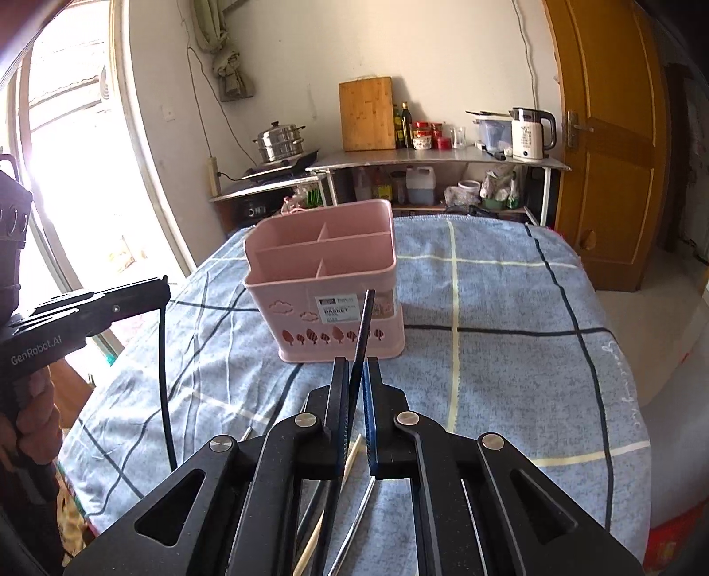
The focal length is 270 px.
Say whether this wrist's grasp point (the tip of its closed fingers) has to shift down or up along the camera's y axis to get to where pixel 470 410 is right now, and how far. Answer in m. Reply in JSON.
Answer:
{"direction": "down", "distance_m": 0.064}

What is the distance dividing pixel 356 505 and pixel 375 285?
184 mm

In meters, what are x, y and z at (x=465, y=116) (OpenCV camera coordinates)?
(0.605, -0.975, 1.137)

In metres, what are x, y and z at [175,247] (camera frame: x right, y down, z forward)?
(-0.969, -0.275, 1.251)

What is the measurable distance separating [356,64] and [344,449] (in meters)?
1.694

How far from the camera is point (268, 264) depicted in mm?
276

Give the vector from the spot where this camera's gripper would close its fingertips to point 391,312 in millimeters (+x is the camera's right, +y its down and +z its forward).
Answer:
(34, -23, 123)

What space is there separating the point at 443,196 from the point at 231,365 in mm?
1429

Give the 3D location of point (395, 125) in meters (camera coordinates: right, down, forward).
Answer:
(0.233, -0.933, 1.252)

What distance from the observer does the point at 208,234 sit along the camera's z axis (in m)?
1.375

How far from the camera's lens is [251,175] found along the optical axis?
1227mm

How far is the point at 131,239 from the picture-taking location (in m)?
2.756

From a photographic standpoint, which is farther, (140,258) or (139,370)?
(140,258)

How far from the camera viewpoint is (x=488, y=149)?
106.7 centimetres

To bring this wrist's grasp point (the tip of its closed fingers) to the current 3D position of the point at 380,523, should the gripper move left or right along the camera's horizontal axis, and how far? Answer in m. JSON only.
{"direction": "right", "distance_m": 0.020}

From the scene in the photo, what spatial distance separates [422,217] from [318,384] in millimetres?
405

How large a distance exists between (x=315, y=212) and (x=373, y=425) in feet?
0.833

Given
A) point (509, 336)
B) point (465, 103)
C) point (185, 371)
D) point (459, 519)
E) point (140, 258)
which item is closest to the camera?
point (459, 519)

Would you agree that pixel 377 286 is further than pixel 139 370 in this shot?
No

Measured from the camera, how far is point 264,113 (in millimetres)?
1387

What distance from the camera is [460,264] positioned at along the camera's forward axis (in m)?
0.393

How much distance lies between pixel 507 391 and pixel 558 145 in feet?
4.066

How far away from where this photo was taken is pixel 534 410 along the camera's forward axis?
19.2cm

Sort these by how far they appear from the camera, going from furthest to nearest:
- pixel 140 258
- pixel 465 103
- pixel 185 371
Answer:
pixel 140 258 > pixel 465 103 > pixel 185 371

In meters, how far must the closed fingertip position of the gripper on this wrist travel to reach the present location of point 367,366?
0.020

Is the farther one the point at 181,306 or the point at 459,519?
the point at 181,306

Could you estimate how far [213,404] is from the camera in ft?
0.862
